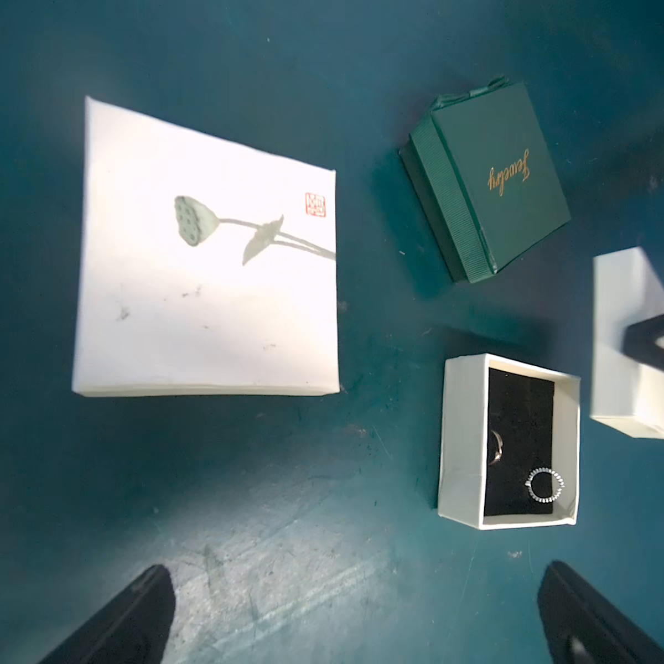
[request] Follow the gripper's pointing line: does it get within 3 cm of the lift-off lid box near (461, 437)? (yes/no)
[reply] no
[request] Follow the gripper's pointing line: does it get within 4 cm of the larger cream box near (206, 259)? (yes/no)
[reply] no
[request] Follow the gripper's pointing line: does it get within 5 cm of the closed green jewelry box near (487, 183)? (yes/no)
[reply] no
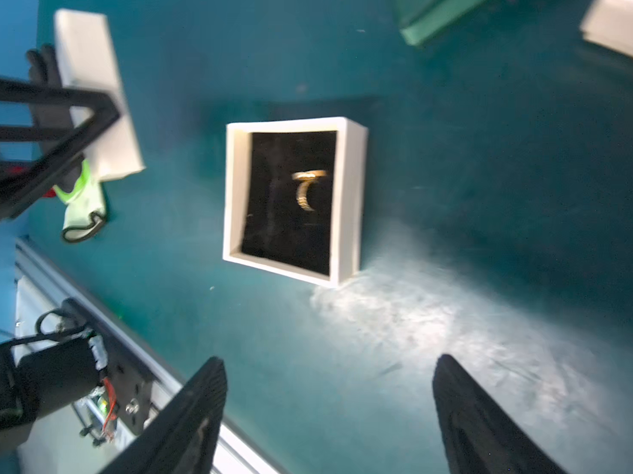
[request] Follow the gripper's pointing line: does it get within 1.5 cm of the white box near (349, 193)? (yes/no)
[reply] no
